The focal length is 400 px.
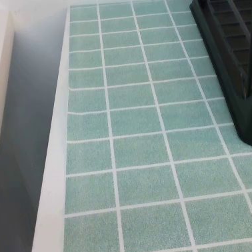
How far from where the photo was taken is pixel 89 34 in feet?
1.750

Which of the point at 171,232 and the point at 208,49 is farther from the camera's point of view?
the point at 208,49

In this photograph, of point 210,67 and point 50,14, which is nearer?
point 210,67

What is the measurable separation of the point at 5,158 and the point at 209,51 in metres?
0.457

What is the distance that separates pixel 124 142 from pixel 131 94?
76 millimetres

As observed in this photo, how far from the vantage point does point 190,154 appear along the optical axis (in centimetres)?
34.7

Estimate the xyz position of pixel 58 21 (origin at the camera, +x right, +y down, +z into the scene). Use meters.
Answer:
(-0.101, -0.156, 0.615)

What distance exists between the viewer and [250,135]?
1.140 ft

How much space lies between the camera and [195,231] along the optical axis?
287 millimetres

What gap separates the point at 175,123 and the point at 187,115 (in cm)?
1.6

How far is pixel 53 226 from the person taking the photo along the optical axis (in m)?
0.301

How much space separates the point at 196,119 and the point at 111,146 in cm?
8.7

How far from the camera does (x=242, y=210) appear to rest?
29.7 centimetres

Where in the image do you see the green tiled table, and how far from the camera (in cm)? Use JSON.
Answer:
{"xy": [134, 157], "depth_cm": 35.1}

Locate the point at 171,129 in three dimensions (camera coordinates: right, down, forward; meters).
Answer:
(0.043, 0.003, 0.375)

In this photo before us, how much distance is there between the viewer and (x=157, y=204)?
0.309 metres

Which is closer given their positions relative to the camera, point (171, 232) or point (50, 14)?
point (171, 232)

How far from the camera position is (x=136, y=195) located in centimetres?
31.7
